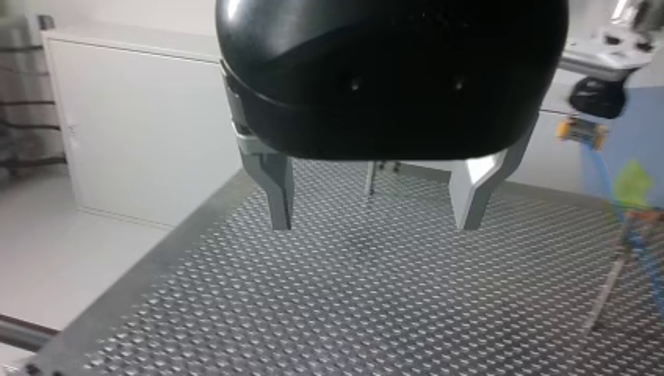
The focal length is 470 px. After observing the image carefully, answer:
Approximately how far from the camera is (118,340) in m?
0.517

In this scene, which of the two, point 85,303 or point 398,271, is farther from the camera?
point 85,303

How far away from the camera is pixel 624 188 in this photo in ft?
3.058

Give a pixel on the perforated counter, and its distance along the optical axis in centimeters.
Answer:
[313,314], 58.0 centimeters

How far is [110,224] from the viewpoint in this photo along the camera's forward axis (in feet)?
6.369

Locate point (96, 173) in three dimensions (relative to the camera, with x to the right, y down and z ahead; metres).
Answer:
(-0.946, -0.117, 1.876)

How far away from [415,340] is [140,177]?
1.545 m

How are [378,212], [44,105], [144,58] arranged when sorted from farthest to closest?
[44,105] > [144,58] > [378,212]

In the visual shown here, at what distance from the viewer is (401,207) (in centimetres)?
83.3

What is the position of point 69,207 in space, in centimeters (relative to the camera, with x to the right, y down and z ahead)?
(-113.9, 2.0, 203.4)

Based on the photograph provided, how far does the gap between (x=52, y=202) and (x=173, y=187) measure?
65.1 cm

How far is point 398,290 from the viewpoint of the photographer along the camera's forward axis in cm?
63.2

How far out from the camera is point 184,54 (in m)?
1.521

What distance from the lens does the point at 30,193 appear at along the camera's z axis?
82.69 inches

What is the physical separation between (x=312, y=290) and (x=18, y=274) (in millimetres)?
1500

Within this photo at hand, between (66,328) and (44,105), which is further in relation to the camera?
(44,105)

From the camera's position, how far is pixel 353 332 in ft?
1.830

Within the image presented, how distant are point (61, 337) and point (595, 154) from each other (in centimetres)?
116.1
